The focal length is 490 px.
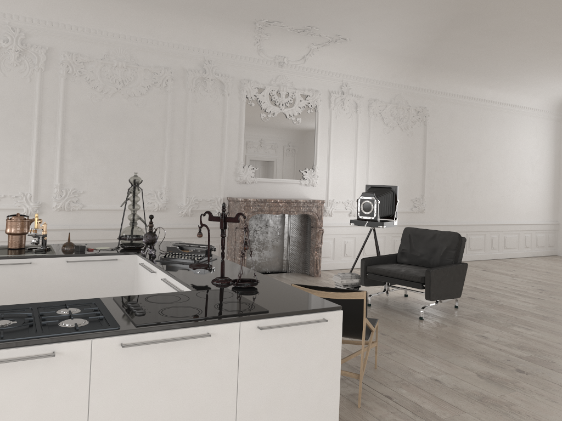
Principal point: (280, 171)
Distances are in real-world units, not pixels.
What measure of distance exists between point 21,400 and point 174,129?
18.3ft

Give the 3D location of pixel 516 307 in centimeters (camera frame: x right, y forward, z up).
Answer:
(307, 633, -177)

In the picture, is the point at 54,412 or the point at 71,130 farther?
the point at 71,130

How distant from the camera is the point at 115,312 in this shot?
2.21 m

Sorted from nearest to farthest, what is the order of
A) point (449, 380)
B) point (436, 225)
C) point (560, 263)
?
point (449, 380) → point (436, 225) → point (560, 263)

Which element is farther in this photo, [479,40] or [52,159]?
[479,40]

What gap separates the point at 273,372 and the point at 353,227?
21.6 ft

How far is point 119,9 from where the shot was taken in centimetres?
654

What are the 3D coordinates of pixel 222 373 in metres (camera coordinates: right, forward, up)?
(-0.26, 2.15, -0.90)

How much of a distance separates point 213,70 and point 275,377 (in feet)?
18.9

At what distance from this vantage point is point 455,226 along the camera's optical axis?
10.0 m

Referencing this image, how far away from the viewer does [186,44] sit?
23.6 feet

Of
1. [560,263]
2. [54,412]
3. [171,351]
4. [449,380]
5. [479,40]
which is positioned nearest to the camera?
[54,412]

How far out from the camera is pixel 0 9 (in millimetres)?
6007

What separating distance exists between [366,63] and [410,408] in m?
6.50

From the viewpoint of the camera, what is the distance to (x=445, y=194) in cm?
990

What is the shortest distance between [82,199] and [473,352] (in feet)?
16.6

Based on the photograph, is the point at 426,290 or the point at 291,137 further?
the point at 291,137

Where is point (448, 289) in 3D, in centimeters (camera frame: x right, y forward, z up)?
(199, 575, -140)

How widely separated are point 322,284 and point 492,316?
239cm

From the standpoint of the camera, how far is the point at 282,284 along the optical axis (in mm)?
2942

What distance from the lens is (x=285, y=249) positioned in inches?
321

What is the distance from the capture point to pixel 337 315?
246cm
